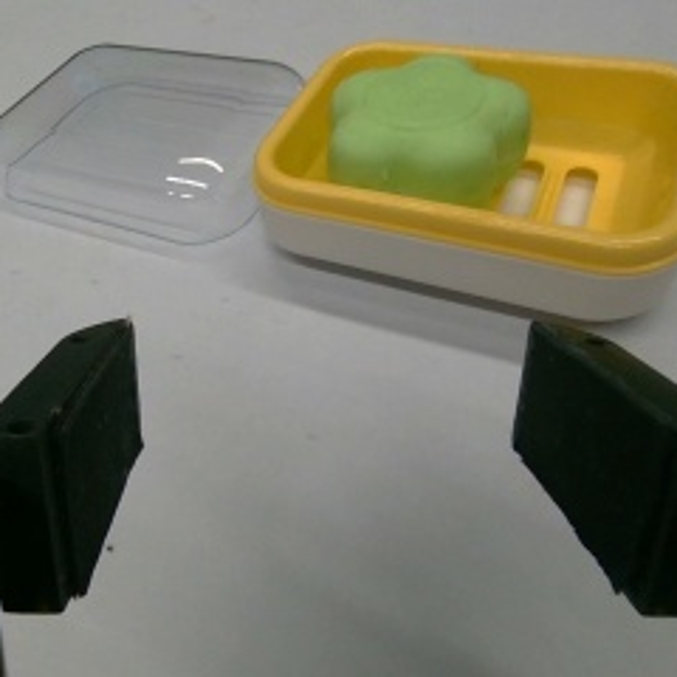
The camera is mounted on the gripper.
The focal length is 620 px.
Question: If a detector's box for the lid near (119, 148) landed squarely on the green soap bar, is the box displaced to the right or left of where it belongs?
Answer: right

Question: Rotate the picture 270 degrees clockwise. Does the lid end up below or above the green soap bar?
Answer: below

